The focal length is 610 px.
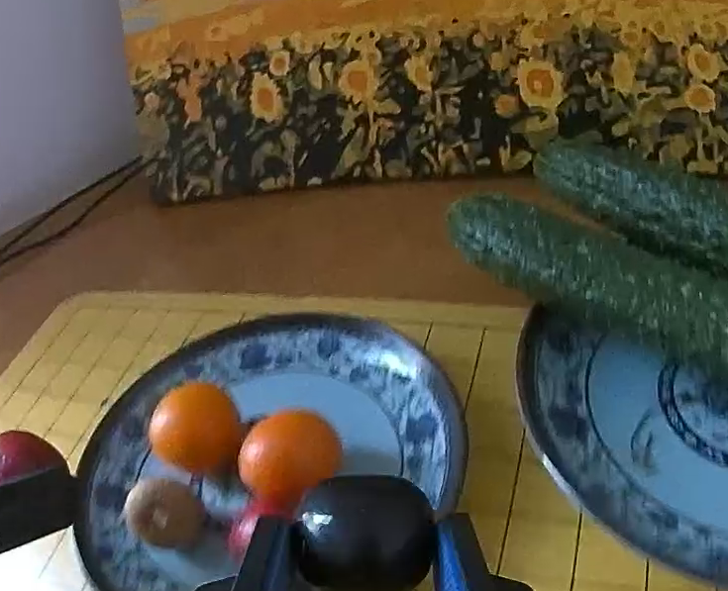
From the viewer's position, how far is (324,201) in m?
0.384

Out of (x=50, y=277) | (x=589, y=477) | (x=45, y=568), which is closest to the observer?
(x=589, y=477)

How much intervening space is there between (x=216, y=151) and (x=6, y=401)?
0.214 metres

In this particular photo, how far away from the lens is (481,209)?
0.232 metres

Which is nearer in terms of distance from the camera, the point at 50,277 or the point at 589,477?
the point at 589,477

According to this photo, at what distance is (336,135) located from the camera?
1.250 feet

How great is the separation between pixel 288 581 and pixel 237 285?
0.783ft

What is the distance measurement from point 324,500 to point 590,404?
5.07 inches

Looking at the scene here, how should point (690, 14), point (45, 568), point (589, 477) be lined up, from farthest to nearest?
point (690, 14), point (45, 568), point (589, 477)

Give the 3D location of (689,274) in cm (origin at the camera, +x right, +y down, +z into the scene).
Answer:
(10.9, -1.0, 18.5)

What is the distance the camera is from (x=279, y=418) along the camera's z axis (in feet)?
0.635

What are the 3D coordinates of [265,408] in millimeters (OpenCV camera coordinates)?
(-39, 45, 238)

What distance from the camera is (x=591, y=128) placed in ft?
1.119

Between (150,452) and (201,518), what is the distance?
0.052 m

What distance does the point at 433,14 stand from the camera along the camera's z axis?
0.340m

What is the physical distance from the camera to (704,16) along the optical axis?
11.72 inches

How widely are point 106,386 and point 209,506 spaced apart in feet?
0.348

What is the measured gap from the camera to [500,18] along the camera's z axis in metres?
0.331

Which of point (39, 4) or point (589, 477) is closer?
point (589, 477)

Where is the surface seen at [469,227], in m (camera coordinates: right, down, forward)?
(0.041, -0.027, 0.232)

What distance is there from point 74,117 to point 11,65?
7.5 cm

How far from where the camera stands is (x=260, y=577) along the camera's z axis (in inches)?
3.60

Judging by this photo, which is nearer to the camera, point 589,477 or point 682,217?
point 589,477
